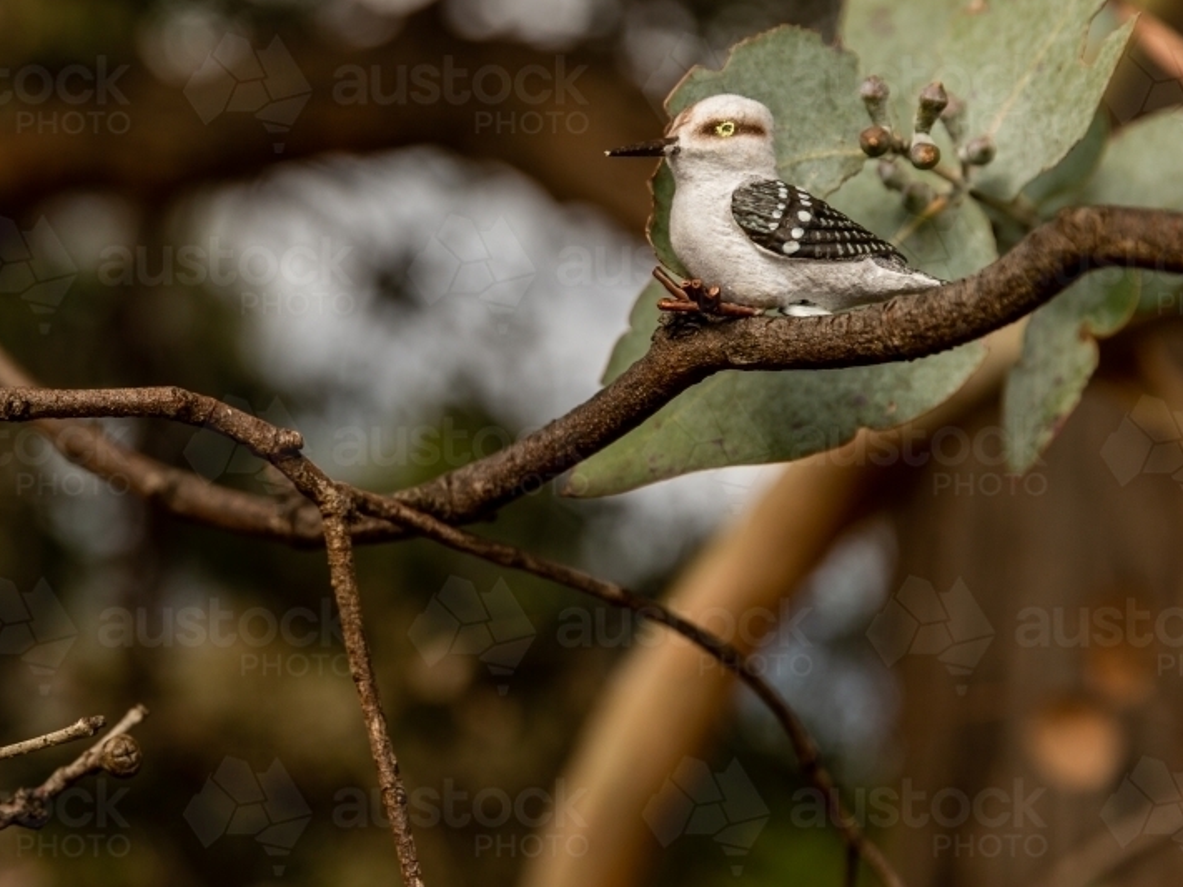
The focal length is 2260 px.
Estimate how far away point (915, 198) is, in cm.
49.1
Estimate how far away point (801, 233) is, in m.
0.451
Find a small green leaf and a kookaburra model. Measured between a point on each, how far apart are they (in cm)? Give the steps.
Small green leaf: at (794, 395), depth ≈ 47.6 cm
Kookaburra model: at (761, 225), depth ≈ 45.1 cm
Difference across the image ≈ 3.6 cm
Depth difference = 47.6 − 45.1 = 2.5 cm
Total distance = √(difference across the image² + depth difference²) = √(3.6² + 2.5²) = 4.4 cm
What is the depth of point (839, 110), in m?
0.492
